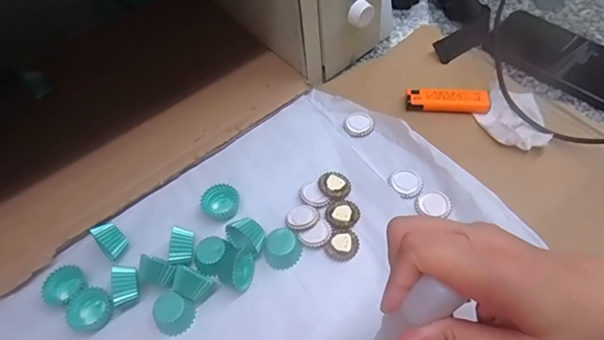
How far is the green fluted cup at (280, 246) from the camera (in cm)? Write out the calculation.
Edge pixels: (282, 227), (282, 270)
Actual size: about 3.5 cm
Size in the image = 270 - 227 = 43 px
Focal length: about 430 px
Depth = focal length * actual size / size in the image = 430 * 3.5 / 43 = 35.0 cm
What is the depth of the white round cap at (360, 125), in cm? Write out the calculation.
Edge pixels: (343, 124), (374, 124)
Actual size: about 3.1 cm
Size in the image = 374 - 343 = 31 px
Depth = focal length * actual size / size in the image = 430 * 3.1 / 31 = 43.0 cm
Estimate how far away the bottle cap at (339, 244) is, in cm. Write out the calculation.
Edge pixels: (324, 245), (359, 245)
Actual size: about 2.9 cm
Size in the image = 359 - 324 = 35 px
Depth = focal length * actual size / size in the image = 430 * 2.9 / 35 = 35.6 cm
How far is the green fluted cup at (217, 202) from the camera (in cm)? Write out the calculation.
Edge pixels: (200, 202), (239, 202)
Actual size: about 3.5 cm
Size in the image = 239 - 200 = 39 px
Depth = focal length * actual size / size in the image = 430 * 3.5 / 39 = 38.6 cm
